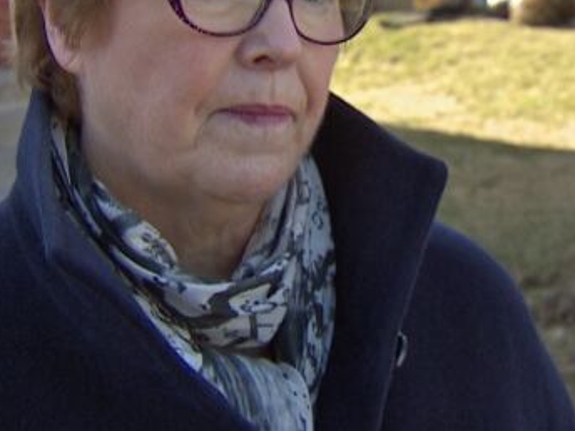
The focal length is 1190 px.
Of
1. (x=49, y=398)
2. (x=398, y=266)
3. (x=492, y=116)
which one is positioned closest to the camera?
(x=49, y=398)

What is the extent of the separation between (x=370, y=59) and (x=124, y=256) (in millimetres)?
10131

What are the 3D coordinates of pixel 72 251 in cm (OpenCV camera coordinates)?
(-24, 4, 136)

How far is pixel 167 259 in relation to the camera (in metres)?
1.51

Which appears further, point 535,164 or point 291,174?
point 535,164

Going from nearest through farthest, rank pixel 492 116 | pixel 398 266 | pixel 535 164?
pixel 398 266 → pixel 535 164 → pixel 492 116

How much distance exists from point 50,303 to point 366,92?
30.1ft

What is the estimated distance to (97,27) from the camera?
4.81ft

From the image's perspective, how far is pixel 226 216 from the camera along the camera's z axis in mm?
1575

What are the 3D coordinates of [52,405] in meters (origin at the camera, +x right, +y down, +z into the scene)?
(-0.26, 0.21, 1.37)

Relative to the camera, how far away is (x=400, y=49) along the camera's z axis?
1157 centimetres

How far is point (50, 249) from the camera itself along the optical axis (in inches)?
53.4

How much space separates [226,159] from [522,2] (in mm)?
10904

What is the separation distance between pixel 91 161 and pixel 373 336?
440mm

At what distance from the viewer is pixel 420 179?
175 centimetres

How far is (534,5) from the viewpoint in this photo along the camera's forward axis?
38.7 ft

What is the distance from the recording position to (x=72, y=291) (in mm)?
1380

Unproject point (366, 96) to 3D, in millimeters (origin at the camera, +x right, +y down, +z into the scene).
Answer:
(693, -1044, 10383)

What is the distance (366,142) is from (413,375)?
358 millimetres

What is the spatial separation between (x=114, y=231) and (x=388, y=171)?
1.51 feet

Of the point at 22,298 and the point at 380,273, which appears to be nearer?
the point at 22,298

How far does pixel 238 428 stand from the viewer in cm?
138

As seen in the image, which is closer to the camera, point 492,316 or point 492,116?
point 492,316
